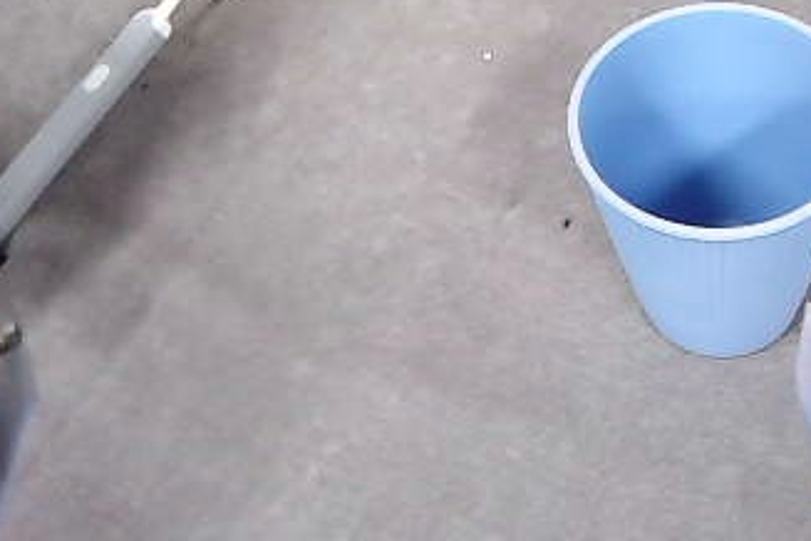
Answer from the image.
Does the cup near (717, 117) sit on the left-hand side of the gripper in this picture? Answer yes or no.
no
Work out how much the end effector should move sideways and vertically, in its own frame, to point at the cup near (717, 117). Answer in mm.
97mm right, then 54mm down
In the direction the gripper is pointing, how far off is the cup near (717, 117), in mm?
230mm
